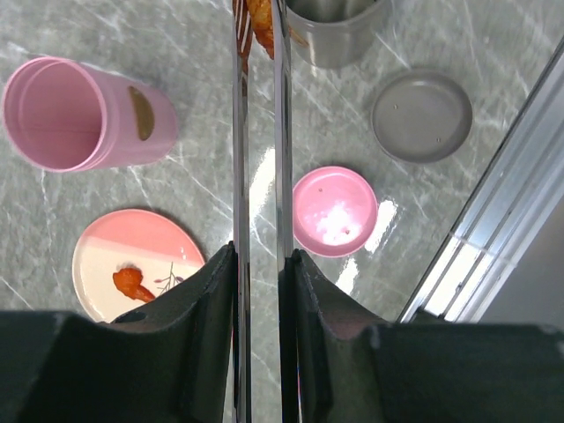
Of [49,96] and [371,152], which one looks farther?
[371,152]

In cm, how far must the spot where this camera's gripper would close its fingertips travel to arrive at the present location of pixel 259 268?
34.0

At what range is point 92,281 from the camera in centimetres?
51.3

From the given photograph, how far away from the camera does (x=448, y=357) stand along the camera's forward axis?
1.25 inches

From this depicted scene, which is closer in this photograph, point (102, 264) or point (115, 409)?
point (115, 409)

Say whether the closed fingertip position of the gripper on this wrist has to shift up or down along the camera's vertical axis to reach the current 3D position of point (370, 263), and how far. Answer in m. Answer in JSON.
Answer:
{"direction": "down", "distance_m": 0.050}

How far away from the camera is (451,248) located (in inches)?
17.48

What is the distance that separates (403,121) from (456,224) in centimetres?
14.8

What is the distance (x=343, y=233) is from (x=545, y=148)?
261mm

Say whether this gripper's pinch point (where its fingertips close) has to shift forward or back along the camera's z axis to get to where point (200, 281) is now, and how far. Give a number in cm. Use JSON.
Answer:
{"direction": "back", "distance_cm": 4.8}

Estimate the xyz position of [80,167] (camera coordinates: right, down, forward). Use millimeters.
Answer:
(-190, -44, 325)

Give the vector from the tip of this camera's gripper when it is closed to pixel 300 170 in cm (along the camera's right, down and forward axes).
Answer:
(3.1, -7.4, 30.0)

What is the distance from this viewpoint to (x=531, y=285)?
439 mm

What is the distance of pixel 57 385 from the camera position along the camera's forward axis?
0.034m

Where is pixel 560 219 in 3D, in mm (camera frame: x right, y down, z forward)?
(345, 8, 420)

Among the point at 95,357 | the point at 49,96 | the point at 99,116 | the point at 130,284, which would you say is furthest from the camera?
the point at 130,284

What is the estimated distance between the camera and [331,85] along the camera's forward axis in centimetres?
42.5

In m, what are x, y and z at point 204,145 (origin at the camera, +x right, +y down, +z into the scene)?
(-0.103, -0.091, 0.461)

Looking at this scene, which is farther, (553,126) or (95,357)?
(553,126)

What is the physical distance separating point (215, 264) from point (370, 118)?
0.361 m

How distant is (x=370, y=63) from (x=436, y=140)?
0.124 meters

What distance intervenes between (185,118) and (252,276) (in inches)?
9.19

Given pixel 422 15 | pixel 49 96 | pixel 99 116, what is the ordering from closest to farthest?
pixel 49 96, pixel 422 15, pixel 99 116

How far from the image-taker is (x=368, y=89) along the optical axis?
42.1 centimetres

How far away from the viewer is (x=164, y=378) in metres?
0.057

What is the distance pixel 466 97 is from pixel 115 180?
0.465 metres

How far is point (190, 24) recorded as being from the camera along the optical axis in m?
0.433
